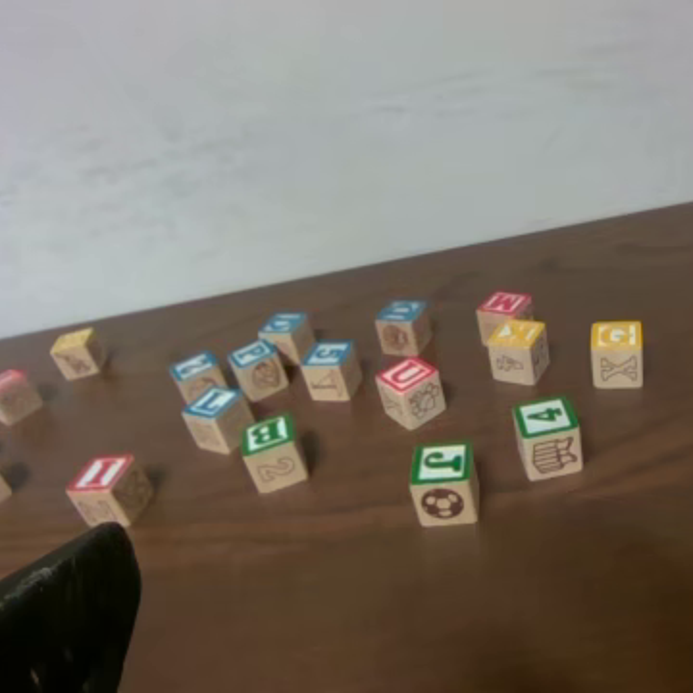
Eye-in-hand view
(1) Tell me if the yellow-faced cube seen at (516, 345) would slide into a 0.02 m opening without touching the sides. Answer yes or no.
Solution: No
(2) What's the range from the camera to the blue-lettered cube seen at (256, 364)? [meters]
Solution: About 0.442 m.
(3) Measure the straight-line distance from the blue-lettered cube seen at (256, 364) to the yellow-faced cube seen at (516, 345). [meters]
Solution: My estimate is 0.184 m.
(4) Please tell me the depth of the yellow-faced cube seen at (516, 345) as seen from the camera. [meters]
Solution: Estimated at 0.397 m.
